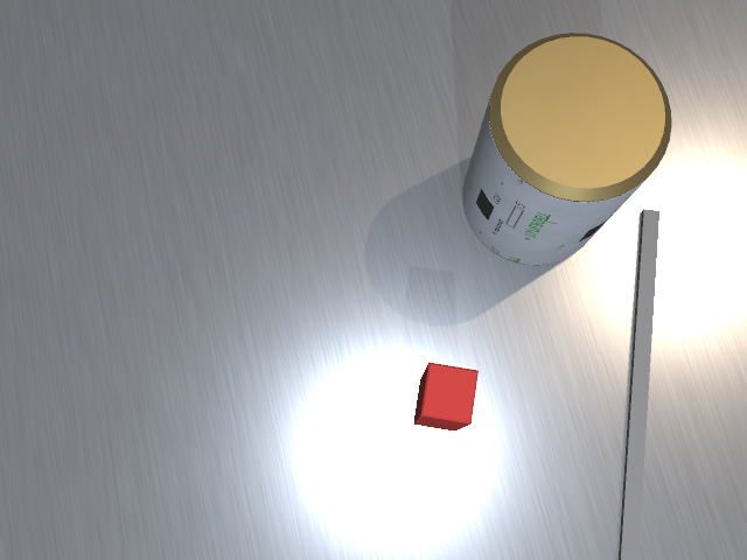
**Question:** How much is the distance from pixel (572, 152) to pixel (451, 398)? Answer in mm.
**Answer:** 112

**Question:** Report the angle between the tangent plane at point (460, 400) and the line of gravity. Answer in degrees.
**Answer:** 90

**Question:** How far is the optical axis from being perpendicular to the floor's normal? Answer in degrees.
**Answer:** 77

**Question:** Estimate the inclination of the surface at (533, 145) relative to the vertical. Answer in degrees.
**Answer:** 90

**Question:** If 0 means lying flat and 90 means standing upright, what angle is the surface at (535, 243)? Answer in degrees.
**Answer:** 90

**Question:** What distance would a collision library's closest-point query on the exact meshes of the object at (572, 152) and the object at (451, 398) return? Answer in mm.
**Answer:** 70

